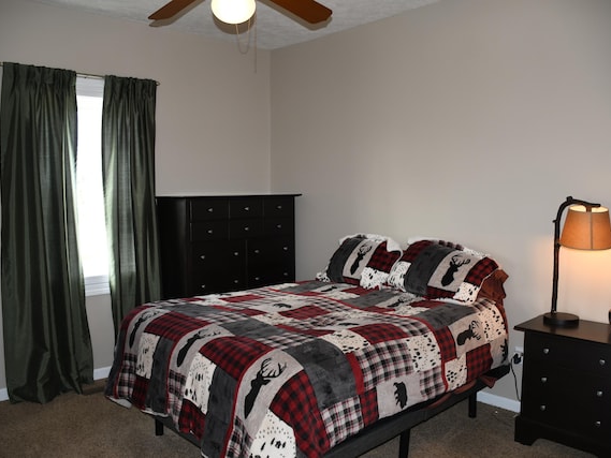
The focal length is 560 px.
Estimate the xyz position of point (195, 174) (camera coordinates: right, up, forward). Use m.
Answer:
(-0.93, 0.47, 4.74)

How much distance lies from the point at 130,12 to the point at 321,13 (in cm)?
199

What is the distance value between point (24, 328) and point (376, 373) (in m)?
2.51

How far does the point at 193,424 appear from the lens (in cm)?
257

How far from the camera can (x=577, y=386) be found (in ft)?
9.65

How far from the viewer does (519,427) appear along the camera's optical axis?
3146 millimetres

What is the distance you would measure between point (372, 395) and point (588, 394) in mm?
1232

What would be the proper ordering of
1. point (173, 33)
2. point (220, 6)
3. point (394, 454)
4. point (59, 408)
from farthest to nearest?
1. point (173, 33)
2. point (59, 408)
3. point (394, 454)
4. point (220, 6)

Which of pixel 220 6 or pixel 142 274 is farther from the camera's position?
pixel 142 274

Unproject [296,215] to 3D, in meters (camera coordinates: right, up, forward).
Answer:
(-0.08, 0.13, 5.10)

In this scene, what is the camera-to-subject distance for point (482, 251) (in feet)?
12.3

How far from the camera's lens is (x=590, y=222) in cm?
301

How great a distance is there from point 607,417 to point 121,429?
2680 millimetres

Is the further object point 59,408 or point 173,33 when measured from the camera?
point 173,33

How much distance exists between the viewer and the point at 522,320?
360 cm

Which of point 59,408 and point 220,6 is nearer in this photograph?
point 220,6

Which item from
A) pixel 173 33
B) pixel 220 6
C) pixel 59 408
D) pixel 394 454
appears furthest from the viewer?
pixel 173 33

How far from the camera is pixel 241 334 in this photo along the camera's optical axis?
106 inches

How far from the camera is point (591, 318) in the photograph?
3.31m

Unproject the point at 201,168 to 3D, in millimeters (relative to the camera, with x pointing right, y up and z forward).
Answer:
(-895, 517, 4772)

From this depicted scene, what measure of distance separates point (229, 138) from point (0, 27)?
1.94 metres

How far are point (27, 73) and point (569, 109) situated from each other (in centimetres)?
348

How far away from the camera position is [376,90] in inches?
172
